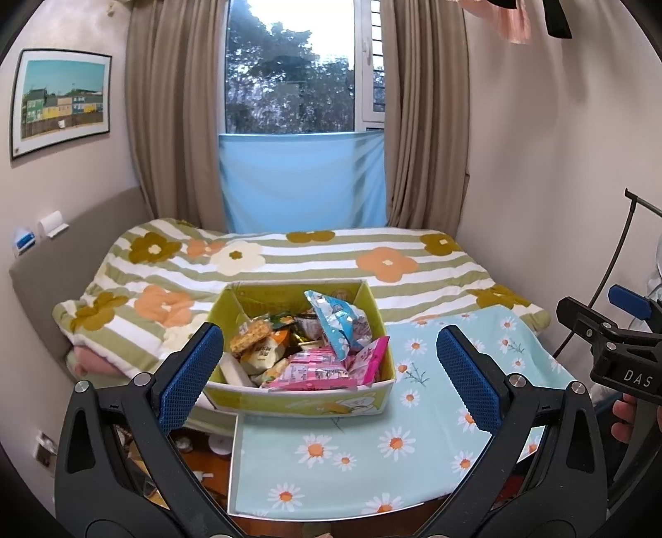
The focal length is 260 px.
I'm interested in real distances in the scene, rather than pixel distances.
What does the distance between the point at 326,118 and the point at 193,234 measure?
111.3cm

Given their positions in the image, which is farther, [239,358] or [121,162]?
[121,162]

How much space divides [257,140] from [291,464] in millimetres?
1622

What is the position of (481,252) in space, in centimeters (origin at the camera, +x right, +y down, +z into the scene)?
(90.8, -0.9, 135.2)

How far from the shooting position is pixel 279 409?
343 millimetres

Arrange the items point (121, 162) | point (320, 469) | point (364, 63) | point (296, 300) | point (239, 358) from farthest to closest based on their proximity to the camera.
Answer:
1. point (364, 63)
2. point (121, 162)
3. point (296, 300)
4. point (239, 358)
5. point (320, 469)

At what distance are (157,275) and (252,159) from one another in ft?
3.082

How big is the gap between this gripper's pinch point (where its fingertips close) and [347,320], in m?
0.258

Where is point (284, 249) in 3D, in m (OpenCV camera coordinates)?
(-0.235, -0.023, 1.299)

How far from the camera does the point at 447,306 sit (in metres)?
0.864

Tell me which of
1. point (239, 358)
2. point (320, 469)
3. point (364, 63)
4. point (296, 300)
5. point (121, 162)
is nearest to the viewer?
point (320, 469)

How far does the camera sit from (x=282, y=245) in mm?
1322

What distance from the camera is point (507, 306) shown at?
2.582 ft

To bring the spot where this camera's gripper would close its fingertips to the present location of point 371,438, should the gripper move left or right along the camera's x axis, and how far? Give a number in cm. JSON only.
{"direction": "right", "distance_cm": 6.9}

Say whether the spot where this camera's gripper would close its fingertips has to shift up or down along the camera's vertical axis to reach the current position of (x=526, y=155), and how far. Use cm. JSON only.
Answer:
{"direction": "up", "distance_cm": 50.8}

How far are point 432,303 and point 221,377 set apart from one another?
81.3 centimetres

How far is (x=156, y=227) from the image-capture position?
1246 millimetres

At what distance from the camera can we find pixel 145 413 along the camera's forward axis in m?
0.050

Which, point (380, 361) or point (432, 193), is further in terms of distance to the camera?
point (432, 193)

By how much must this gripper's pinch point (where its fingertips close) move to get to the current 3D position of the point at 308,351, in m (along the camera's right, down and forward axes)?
(-0.033, 0.109, 0.227)

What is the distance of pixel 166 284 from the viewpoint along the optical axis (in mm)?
933

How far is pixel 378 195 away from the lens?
1727mm

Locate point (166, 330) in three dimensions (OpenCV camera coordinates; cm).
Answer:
(-58.3, 27.1, 74.2)

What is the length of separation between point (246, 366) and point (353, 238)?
3.403 feet

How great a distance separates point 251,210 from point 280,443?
1.543 m

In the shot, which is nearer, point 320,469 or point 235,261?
point 320,469

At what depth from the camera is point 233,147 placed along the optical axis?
1.459 metres
